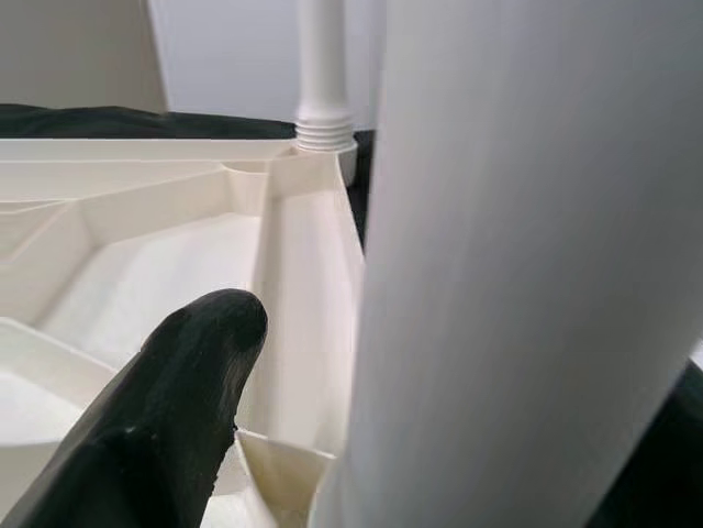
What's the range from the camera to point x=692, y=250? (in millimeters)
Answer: 43 mm
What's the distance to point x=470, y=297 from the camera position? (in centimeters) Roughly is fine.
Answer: 5 cm
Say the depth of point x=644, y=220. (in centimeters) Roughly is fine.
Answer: 4 cm
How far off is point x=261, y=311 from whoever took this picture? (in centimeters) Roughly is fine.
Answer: 10 cm
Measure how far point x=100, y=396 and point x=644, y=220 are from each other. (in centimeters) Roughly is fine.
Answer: 7 cm
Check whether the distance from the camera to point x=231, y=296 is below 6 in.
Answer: yes
